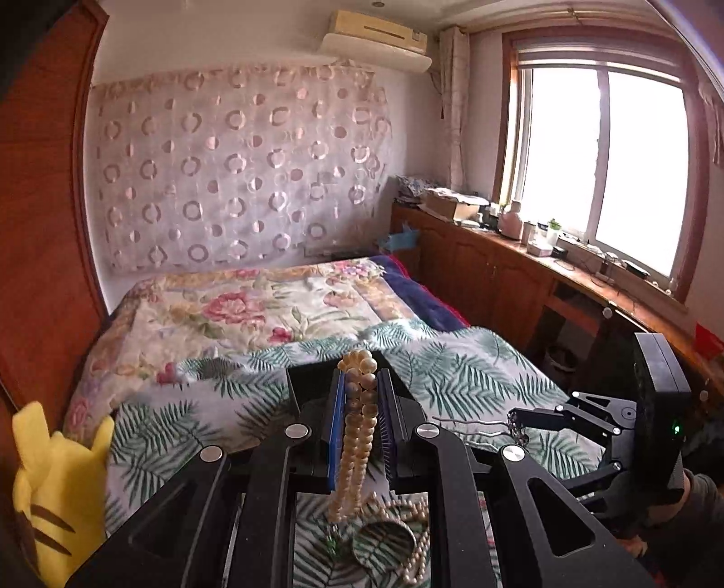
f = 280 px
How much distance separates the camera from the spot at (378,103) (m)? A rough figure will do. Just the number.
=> 1.85
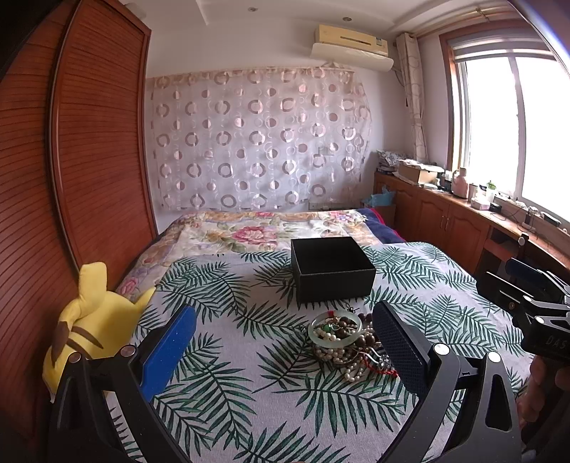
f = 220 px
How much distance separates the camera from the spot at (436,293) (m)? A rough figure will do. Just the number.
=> 0.34
